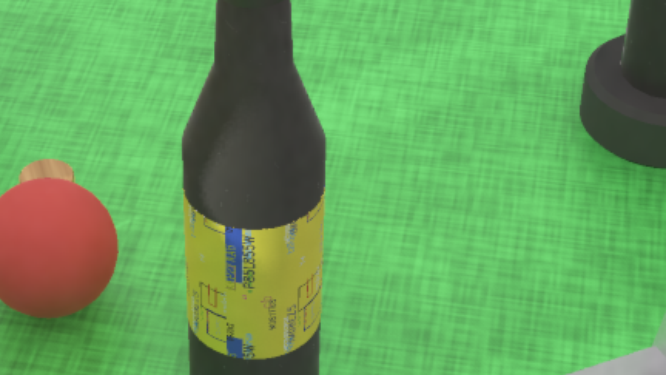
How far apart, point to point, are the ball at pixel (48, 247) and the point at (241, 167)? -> 137 mm
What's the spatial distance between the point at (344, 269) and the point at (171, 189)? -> 107 mm
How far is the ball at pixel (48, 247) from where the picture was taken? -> 796 mm
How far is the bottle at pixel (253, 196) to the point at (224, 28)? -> 72 mm
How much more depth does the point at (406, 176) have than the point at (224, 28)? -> 250 mm
